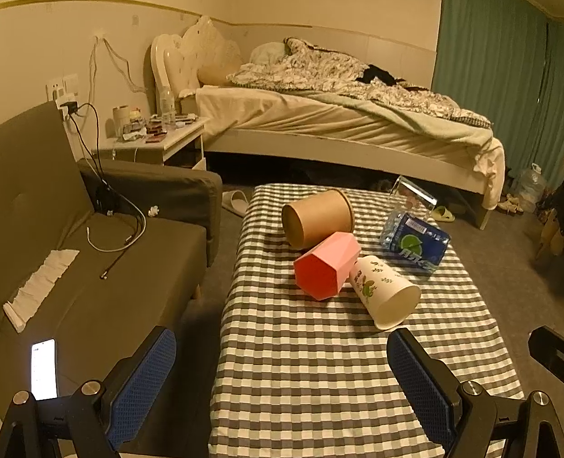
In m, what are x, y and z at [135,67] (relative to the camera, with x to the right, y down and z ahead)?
(-0.752, -0.866, 1.142)

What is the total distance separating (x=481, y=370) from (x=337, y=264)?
0.249 meters

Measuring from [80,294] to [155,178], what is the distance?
1.385 feet

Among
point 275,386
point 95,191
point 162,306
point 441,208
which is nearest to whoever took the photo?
point 275,386

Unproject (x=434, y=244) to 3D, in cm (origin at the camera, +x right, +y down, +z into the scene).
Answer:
(23.7, 2.1, 39.1)

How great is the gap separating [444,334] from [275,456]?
0.268 meters

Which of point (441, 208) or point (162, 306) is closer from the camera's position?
point (162, 306)

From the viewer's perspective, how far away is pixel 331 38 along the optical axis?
7.510 ft

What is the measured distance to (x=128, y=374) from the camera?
0.233 ft

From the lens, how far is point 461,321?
333 millimetres

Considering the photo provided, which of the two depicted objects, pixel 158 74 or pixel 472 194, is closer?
pixel 158 74

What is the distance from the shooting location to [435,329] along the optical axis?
12.78 inches

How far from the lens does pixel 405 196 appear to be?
0.575 meters

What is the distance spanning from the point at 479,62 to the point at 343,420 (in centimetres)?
349.9

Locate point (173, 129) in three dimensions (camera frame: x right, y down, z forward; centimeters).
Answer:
(-47.5, -44.7, 112.4)

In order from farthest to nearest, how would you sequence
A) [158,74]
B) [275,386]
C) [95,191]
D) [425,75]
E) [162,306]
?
[425,75], [158,74], [95,191], [162,306], [275,386]

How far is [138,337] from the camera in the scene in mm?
504

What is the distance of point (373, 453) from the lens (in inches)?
7.66

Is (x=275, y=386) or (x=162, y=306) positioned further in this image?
(x=162, y=306)

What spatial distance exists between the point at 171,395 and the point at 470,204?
2050 mm

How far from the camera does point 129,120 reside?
41.30 inches

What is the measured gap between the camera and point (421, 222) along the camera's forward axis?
419 millimetres

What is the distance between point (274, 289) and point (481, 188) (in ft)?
5.407
